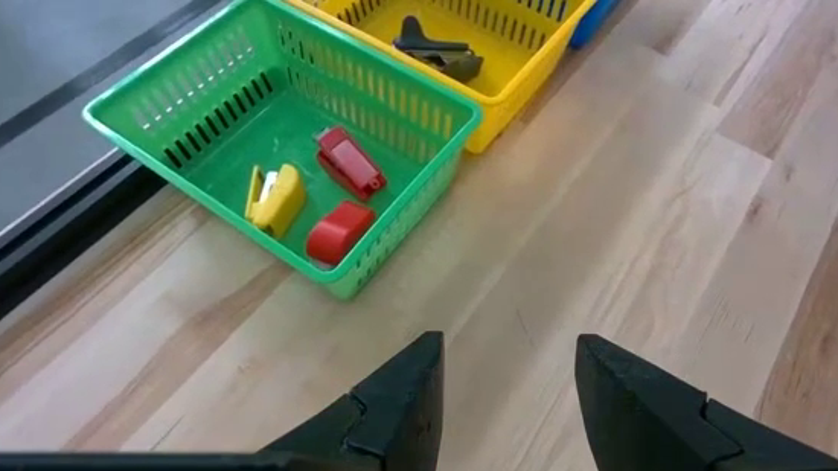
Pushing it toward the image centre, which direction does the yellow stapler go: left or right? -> right
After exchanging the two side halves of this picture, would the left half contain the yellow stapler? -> no
